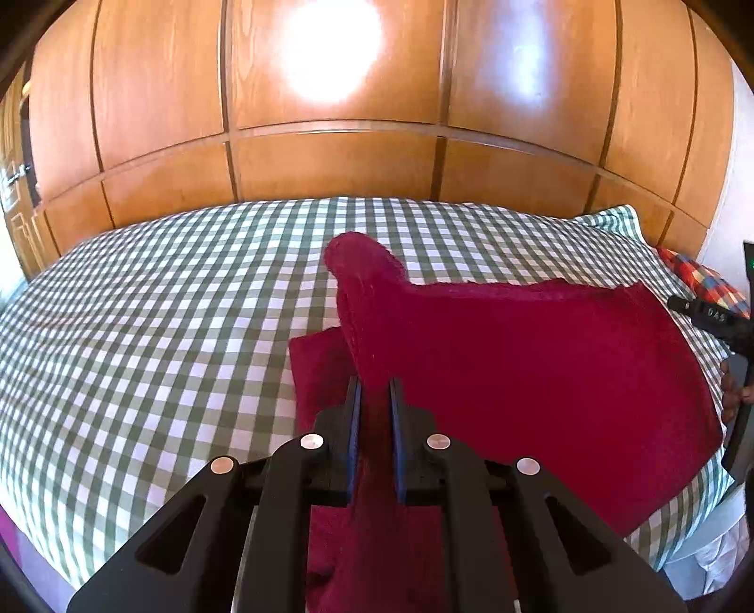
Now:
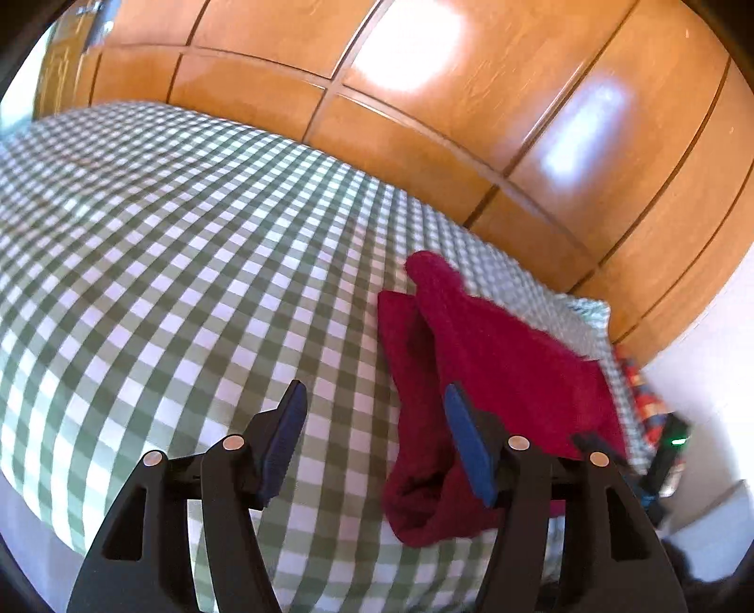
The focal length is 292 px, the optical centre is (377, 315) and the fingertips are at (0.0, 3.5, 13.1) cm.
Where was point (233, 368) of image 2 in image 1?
[159, 473]
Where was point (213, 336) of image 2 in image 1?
[145, 448]
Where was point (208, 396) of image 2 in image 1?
[143, 501]
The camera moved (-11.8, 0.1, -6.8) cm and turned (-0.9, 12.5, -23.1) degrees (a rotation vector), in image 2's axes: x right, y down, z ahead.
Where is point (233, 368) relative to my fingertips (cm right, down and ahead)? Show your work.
Match in image 1: (159, 473)
Lens distortion: too large to triangulate
Estimated depth ≈ 17.1 cm
Right of the camera ≈ -9.4 cm
Down from the camera ≈ 3.4 cm
From the fingertips = (right, down, depth) - fingertips = (-9.4, 3.4, 17.1) - (0.0, 3.5, 13.1) = (-9.4, -0.1, 4.0) cm
Between the fingers? no
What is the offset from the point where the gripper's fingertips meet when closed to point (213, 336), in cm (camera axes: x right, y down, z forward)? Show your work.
Match in image 1: (145, 448)
Lens distortion: too large to triangulate
Estimated depth ≈ 17.7 cm
Right of the camera ≈ -11.2 cm
Down from the camera ≈ 1.4 cm
From the fingertips = (right, down, depth) - fingertips = (-11.2, 1.4, 17.7) - (0.0, 3.5, 13.1) = (-11.2, -2.1, 4.6) cm
Between the fingers? no
